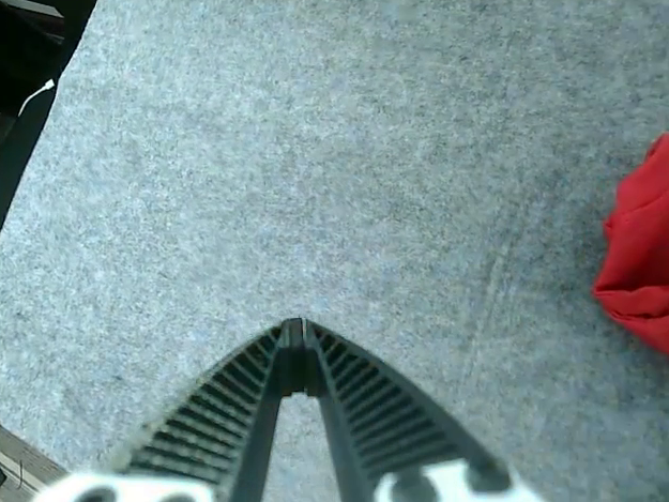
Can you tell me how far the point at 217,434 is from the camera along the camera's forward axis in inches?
3.51

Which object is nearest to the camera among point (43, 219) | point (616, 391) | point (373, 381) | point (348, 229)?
point (373, 381)

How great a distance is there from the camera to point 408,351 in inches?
11.62

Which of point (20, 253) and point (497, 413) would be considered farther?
point (20, 253)

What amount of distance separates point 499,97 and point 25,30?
3.126 feet

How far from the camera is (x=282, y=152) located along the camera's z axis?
13.30 inches

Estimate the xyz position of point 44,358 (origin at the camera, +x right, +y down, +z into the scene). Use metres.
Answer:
(-0.222, 0.082, 0.369)

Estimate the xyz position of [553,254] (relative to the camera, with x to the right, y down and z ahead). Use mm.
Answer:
(127, 2, 281)

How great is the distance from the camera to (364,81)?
1.078 ft

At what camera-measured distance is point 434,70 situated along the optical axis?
0.316m

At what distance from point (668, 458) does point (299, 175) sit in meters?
0.267

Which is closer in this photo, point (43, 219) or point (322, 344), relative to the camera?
point (322, 344)

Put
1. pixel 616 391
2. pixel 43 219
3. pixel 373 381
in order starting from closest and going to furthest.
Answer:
pixel 373 381 < pixel 616 391 < pixel 43 219

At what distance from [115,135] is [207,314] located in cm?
16.5

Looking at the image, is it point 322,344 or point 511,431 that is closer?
point 322,344

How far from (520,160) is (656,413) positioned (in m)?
0.156

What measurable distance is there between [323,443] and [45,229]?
0.277 m

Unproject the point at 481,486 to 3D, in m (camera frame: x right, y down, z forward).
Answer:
(0.022, 0.036, 0.074)

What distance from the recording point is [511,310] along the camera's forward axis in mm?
283

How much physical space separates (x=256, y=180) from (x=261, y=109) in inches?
2.05

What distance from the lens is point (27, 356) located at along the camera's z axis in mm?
374

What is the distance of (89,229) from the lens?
37.5 cm

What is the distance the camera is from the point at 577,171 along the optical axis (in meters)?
0.284
